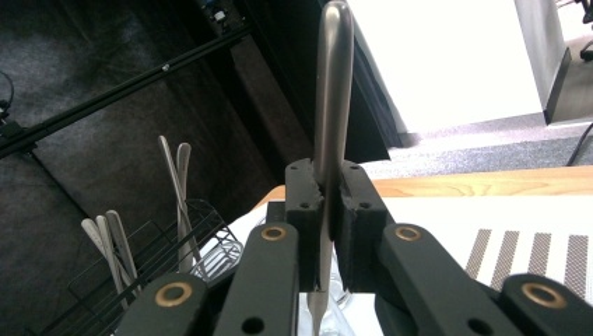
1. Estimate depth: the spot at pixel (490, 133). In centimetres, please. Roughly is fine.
Maybe 159 cm.
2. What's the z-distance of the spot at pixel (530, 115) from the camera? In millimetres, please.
The depth is 1438 mm.
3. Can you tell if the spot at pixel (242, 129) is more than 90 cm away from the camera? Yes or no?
Yes
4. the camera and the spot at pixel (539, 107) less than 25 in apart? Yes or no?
No
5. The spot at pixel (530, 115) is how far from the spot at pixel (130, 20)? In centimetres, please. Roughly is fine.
Somewhere around 180 cm.
